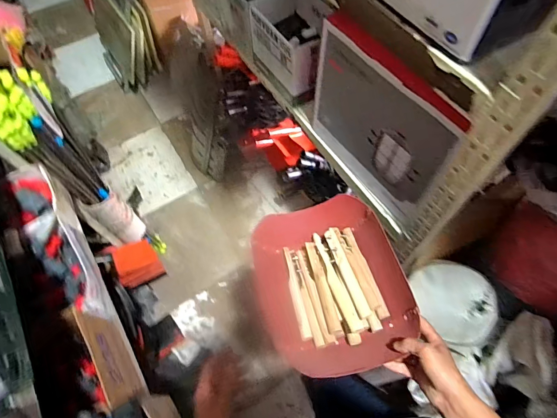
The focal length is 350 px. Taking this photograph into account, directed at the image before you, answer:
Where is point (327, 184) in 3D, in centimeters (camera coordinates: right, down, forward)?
(21.1, -10.5, 149.0)

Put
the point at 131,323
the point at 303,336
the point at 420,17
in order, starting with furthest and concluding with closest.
the point at 131,323, the point at 303,336, the point at 420,17

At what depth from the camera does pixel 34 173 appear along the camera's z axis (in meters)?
1.005

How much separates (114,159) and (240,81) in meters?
0.914

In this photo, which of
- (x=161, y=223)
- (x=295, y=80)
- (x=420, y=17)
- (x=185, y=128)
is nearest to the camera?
(x=420, y=17)

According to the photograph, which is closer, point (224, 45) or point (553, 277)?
point (553, 277)

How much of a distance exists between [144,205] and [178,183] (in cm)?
20.5

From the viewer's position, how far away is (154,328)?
1.478 m

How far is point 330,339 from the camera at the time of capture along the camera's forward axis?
58.3 centimetres

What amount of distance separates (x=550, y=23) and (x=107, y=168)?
1.991m

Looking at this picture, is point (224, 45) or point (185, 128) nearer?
point (224, 45)

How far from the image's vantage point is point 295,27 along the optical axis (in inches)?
38.25

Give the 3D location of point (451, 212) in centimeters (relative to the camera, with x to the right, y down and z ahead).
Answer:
(30.3, 0.6, 61.0)

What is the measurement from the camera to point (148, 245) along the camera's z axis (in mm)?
1524

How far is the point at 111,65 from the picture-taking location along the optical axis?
7.498 ft

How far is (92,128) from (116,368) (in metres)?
1.700

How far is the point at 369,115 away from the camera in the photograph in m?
0.718

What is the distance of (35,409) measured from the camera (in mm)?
462

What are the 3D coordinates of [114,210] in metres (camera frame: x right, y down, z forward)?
(-0.612, 0.004, 1.327)

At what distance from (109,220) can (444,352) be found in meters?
1.234

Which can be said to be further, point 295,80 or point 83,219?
point 83,219

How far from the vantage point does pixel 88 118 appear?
210.5cm

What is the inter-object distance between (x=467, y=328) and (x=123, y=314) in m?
1.001
